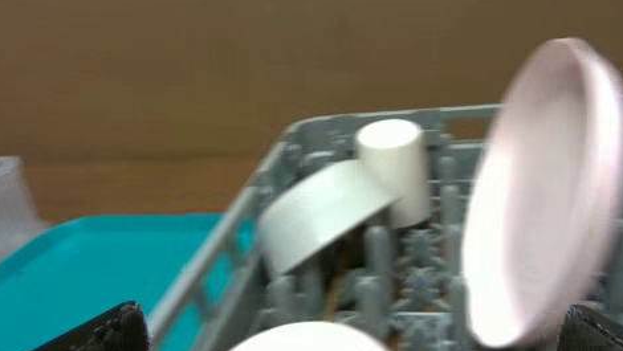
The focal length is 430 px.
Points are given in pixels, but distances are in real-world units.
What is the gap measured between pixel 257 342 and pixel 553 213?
0.620 feet

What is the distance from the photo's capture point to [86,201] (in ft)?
2.15

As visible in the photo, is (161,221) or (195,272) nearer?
(195,272)

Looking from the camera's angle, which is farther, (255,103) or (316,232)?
(255,103)

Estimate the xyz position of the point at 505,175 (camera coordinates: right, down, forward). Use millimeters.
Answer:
(150, 0, 319)

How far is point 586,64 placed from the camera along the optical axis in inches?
7.87

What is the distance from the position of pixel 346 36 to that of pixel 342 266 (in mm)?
323

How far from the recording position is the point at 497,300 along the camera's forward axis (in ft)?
0.90

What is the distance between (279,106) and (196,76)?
133 millimetres

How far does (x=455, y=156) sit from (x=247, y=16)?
341mm

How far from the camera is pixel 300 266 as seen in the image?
30.5 cm

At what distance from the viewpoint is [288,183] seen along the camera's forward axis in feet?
1.44

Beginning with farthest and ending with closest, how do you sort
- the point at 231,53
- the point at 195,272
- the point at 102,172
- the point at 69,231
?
1. the point at 102,172
2. the point at 231,53
3. the point at 69,231
4. the point at 195,272

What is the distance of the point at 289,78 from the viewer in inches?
24.33

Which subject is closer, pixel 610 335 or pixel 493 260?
pixel 610 335

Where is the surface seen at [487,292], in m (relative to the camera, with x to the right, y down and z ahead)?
(0.121, 0.080, 0.286)

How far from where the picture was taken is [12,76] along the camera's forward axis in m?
0.76

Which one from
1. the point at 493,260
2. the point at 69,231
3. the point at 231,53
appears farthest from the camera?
the point at 231,53

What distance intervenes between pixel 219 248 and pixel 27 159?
72.4 cm

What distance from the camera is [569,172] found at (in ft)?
0.80

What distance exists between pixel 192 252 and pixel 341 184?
0.23 m

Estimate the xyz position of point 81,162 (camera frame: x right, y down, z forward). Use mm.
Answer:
(-411, -24, 810)

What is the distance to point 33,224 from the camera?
0.55 meters
